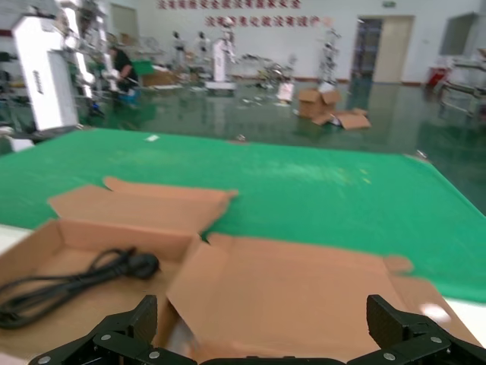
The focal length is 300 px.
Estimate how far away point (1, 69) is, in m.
4.909
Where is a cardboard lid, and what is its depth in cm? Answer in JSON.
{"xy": [274, 298], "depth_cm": 34.9}
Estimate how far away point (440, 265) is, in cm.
44.4
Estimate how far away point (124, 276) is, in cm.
42.8
